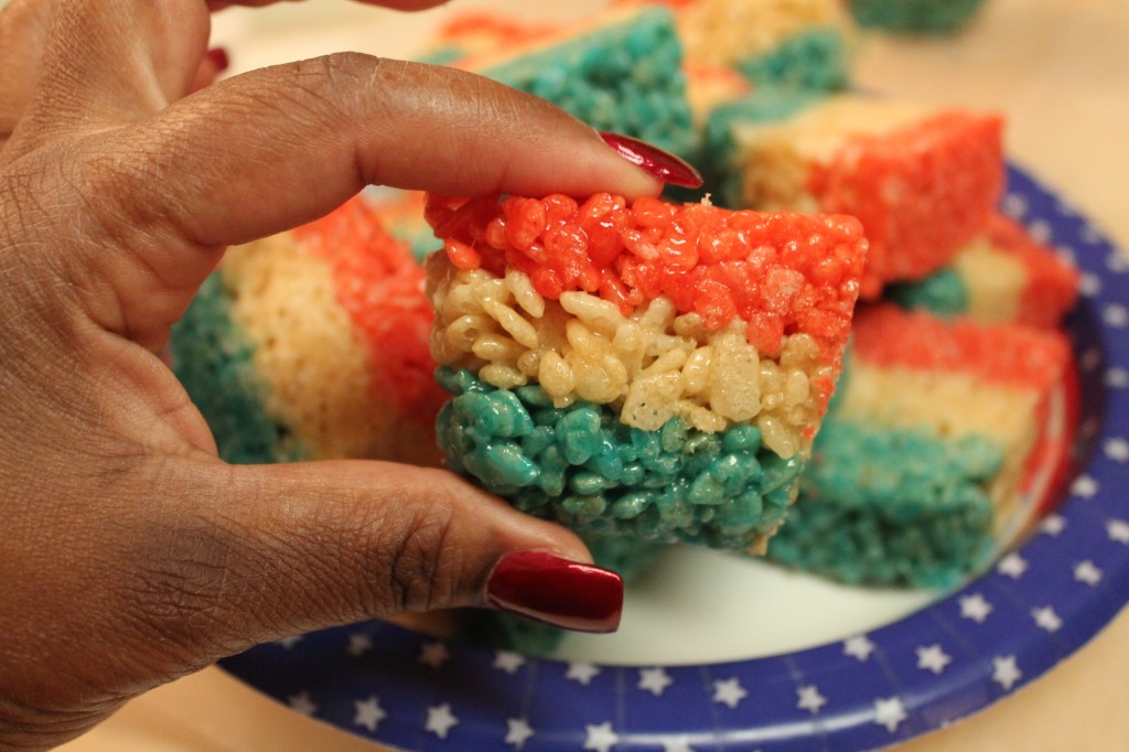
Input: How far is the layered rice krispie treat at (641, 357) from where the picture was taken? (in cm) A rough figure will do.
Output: 18 cm
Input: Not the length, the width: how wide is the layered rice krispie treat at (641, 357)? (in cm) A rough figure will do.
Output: 5 cm
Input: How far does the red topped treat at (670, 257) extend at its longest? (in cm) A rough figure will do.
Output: 5 cm
